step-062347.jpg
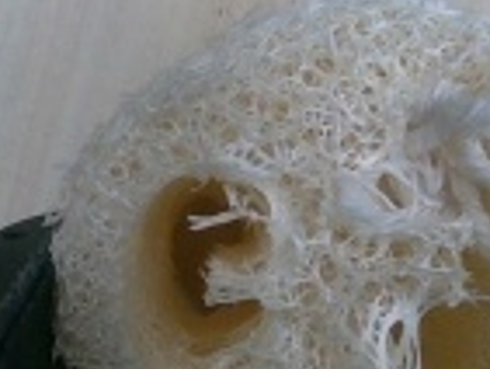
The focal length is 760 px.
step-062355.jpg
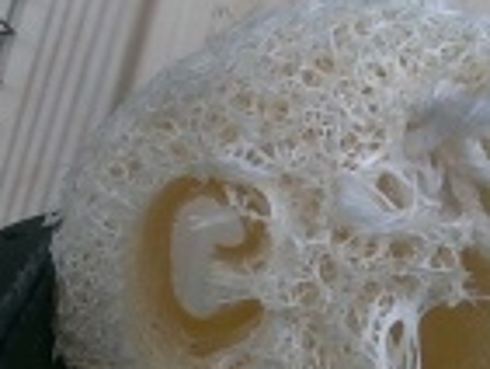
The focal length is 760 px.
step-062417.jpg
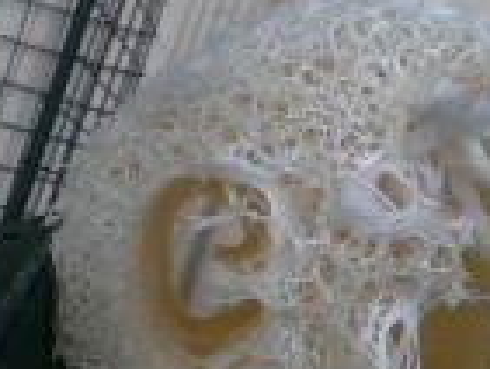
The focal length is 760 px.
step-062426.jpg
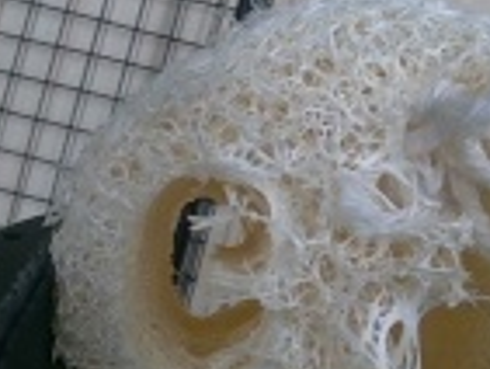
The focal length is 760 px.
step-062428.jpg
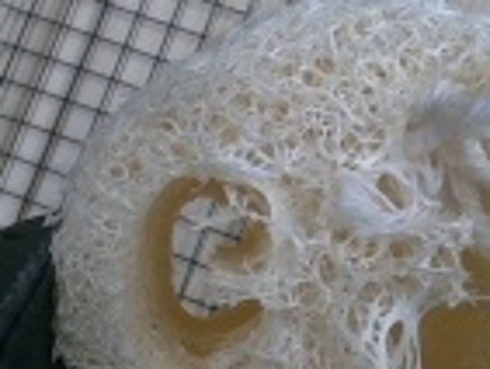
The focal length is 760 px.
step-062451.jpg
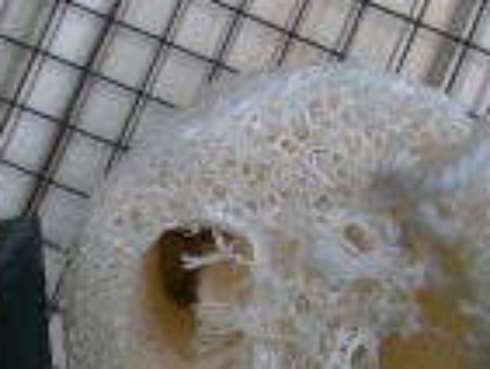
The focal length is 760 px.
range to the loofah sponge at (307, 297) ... 9.2 cm
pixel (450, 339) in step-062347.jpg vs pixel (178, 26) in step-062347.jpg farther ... pixel (178, 26) in step-062347.jpg
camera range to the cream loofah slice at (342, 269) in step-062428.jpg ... 7.8 cm
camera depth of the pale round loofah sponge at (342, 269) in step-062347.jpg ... 7.8 cm
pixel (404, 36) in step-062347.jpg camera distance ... 7.8 cm
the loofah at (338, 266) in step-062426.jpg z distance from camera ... 7.8 cm
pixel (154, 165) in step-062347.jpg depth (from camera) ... 8.0 cm
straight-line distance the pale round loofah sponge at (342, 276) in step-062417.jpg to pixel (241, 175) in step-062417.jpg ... 1.5 cm
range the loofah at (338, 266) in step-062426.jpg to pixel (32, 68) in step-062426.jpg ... 21.0 cm
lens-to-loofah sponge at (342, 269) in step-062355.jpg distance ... 7.8 cm
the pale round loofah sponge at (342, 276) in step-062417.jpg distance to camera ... 7.8 cm
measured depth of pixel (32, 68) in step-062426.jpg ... 26.5 cm
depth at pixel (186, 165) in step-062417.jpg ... 7.9 cm
